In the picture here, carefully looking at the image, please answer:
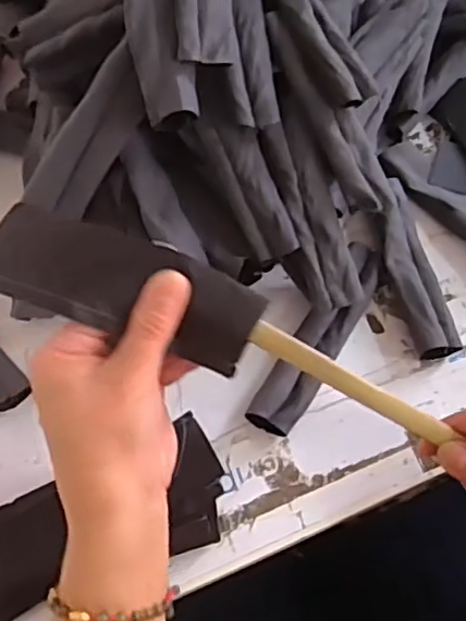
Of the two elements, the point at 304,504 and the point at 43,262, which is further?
the point at 304,504

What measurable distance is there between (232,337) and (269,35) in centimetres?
20.9

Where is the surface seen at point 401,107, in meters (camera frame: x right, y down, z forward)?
(0.136, -0.165, 0.509)

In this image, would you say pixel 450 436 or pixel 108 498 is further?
pixel 450 436

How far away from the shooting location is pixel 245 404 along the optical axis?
453 mm

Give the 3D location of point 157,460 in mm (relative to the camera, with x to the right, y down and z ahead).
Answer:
(-36, 75, 351)

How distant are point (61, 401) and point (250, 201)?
17.8cm

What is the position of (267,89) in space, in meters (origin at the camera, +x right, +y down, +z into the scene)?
(0.023, -0.144, 0.421)

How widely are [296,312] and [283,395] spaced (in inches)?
2.68

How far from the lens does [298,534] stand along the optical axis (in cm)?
42.1

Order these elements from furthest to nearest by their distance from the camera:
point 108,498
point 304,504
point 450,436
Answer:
point 304,504 > point 450,436 > point 108,498

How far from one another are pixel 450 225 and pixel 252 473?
0.772 feet

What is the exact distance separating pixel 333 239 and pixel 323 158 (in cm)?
5.6

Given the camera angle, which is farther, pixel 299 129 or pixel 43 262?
pixel 299 129

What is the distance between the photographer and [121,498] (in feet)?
1.106

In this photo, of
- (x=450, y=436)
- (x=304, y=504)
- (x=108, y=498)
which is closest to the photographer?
(x=108, y=498)

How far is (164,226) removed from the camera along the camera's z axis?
0.447 m

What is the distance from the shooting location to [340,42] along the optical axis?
0.424 m

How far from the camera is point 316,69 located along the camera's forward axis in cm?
42.3

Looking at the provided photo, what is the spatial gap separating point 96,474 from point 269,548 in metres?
0.140

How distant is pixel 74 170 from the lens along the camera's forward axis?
455 millimetres

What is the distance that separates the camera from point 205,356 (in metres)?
0.361

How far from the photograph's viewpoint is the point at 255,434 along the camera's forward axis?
44.6 centimetres
